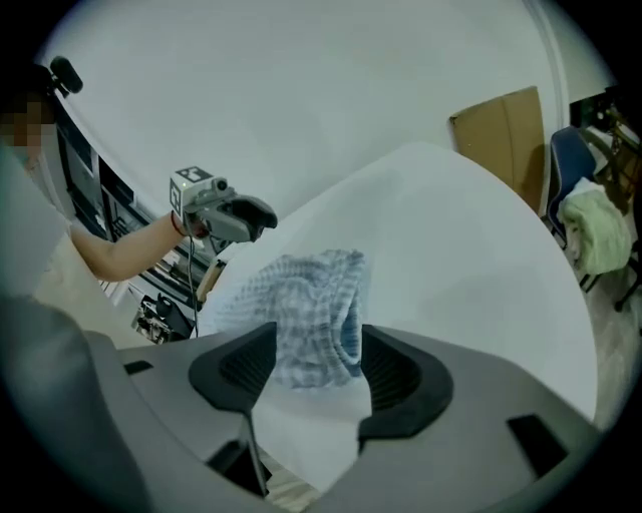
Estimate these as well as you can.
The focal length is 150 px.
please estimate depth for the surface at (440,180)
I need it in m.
0.171m from the camera.
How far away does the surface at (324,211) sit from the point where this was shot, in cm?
I'd estimate 37.3cm.
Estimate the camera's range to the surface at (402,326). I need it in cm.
About 11.1cm from the camera.
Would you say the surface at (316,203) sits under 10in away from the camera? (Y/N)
N
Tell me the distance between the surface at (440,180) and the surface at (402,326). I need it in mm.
Close to 206mm.
